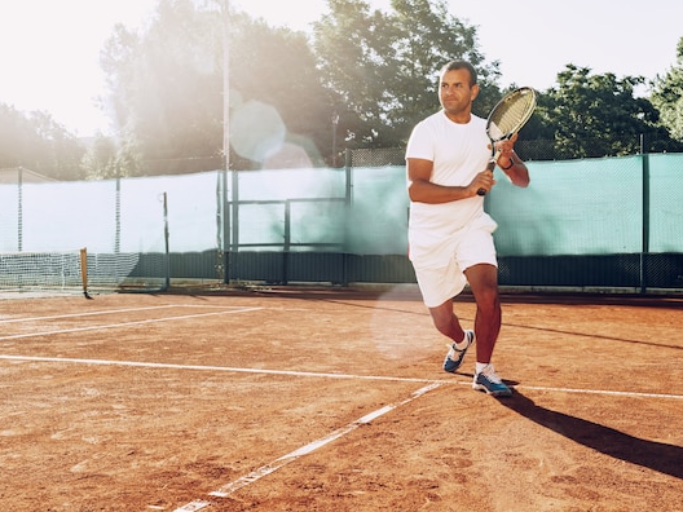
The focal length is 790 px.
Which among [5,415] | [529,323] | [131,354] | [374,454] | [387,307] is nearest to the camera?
[374,454]

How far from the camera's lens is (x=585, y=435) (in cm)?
392

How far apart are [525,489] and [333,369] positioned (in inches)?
119

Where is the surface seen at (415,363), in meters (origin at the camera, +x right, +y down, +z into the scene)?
(0.59, 0.85, 6.23)

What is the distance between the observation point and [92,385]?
5445 mm

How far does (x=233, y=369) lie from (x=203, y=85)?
35730mm

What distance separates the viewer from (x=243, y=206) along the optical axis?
678 inches

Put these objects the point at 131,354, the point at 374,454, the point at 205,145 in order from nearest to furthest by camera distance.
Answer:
the point at 374,454
the point at 131,354
the point at 205,145

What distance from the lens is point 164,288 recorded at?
16340 mm

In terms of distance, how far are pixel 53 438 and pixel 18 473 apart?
0.60 meters

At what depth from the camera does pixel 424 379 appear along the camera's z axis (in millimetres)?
5469

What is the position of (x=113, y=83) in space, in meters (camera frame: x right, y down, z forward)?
(-14.47, -10.95, 50.05)

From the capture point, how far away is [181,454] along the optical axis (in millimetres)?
3636

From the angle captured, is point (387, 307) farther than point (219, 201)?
No

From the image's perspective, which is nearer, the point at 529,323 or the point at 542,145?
the point at 529,323

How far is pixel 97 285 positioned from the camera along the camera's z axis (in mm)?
18087

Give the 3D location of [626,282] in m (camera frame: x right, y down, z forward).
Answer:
(5.19, 0.48, 14.33)

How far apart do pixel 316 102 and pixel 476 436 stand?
127ft

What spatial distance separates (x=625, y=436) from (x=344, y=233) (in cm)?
1256

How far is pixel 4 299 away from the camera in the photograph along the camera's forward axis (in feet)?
45.6

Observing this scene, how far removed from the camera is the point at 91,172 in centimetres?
4777

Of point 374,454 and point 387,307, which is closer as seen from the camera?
point 374,454

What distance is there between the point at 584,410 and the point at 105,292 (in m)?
12.9
